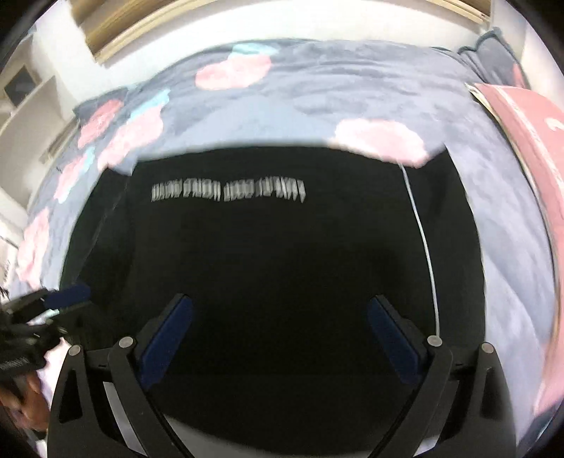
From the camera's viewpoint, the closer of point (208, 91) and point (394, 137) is point (394, 137).
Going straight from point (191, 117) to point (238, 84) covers 14 centimetres.
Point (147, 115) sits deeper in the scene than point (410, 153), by 19 centimetres.
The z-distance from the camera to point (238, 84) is 42 centimetres.
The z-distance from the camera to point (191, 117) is 40 centimetres.
